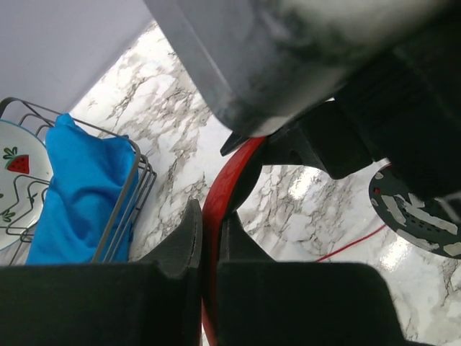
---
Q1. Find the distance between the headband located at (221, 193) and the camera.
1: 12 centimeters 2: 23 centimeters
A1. 1: 12 centimeters

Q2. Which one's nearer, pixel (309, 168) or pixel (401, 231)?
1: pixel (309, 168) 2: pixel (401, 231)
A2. 2: pixel (401, 231)

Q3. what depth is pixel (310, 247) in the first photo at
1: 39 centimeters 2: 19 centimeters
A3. 1: 39 centimeters

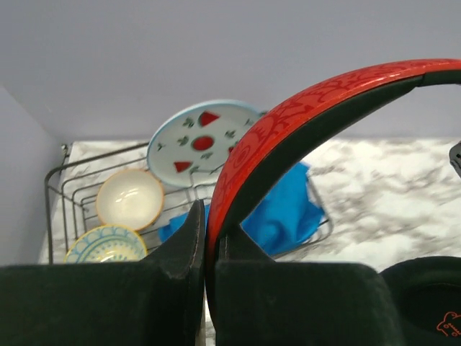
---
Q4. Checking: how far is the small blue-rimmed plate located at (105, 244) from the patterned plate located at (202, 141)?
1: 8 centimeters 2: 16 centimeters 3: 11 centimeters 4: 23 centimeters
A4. 4: 23 centimeters

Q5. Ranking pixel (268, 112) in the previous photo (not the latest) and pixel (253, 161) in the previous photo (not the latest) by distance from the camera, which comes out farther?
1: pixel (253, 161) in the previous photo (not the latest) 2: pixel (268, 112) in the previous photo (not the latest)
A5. 1: pixel (253, 161) in the previous photo (not the latest)

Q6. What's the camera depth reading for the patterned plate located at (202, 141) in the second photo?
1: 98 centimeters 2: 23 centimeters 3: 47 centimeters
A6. 3: 47 centimeters

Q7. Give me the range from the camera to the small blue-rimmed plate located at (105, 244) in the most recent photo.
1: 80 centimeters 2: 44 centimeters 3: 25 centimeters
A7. 2: 44 centimeters

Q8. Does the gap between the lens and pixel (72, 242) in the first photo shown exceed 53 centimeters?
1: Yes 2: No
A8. 2: No

